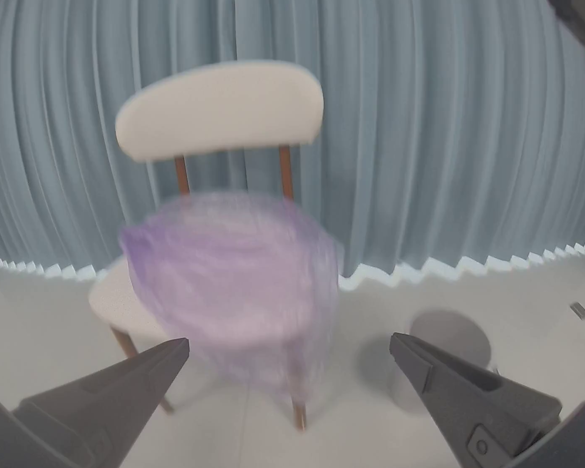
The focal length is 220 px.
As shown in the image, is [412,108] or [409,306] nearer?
[412,108]

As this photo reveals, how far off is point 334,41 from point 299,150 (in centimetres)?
37.5

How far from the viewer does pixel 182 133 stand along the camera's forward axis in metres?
0.40

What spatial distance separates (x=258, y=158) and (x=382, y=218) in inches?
20.91

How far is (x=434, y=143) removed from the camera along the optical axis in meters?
0.68

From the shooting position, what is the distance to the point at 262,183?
720mm

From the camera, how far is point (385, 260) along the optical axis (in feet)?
2.97

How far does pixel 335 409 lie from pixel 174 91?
0.86 metres

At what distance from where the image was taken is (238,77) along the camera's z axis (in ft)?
1.20

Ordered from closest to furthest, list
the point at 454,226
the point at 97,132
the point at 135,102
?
the point at 135,102, the point at 97,132, the point at 454,226

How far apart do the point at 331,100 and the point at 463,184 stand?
64.6 centimetres

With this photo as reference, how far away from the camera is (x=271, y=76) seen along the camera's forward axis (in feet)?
1.20

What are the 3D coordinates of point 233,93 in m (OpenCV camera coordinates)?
(-0.115, -0.276, 0.372)

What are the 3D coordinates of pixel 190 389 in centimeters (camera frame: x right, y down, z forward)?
(-29.6, 46.0, 51.7)

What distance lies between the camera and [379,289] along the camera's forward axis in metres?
0.91

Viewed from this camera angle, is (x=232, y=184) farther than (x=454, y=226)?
No

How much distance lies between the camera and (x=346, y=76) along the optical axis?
1.875 ft

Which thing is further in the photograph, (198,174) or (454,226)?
(454,226)

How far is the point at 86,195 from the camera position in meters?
0.69

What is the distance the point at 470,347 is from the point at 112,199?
4.478 feet

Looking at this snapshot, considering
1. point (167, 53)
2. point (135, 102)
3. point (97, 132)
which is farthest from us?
point (97, 132)

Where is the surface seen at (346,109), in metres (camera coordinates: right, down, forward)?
(0.174, -0.391, 0.621)

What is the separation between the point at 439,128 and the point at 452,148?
8.4 centimetres
